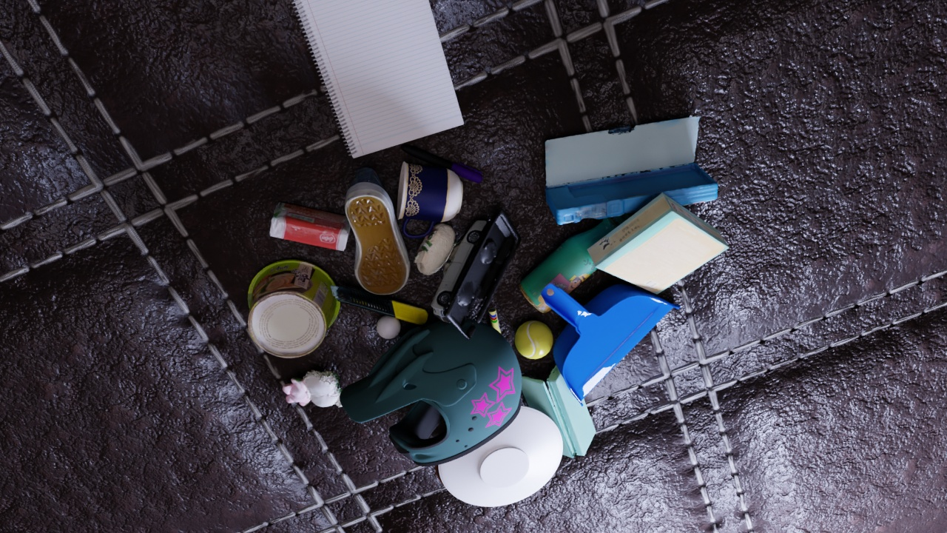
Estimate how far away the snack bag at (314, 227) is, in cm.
102.3
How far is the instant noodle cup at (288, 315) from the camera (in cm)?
107.2
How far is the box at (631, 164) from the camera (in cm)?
101.9
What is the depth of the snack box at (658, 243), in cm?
105.1
